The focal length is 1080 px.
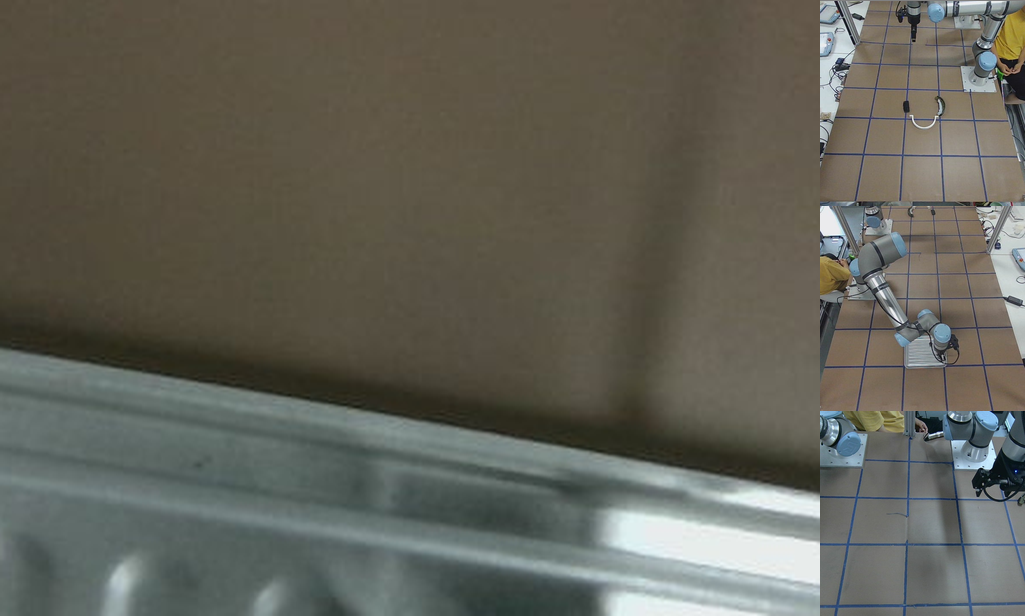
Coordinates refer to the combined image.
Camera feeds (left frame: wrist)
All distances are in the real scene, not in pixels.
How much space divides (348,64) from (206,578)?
73 millimetres

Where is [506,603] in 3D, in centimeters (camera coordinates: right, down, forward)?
(1.4, 4.2, 15.3)

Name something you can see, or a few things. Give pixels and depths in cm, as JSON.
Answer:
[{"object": "ribbed silver tray", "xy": [146, 390], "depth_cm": 13.9}]

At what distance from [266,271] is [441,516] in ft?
0.14

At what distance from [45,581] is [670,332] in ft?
0.31

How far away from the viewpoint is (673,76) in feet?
0.49

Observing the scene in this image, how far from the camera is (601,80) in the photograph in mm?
150

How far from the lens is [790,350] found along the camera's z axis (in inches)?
6.09

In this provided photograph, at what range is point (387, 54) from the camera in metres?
0.15

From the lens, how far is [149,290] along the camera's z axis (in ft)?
0.48

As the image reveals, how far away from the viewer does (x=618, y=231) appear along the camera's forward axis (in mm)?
152

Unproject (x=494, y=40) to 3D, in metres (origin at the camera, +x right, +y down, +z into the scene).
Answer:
(0.012, -0.036, 0.149)

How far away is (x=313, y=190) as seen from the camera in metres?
0.15

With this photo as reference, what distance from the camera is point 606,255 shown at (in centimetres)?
15.2

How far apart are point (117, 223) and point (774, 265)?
0.09 metres
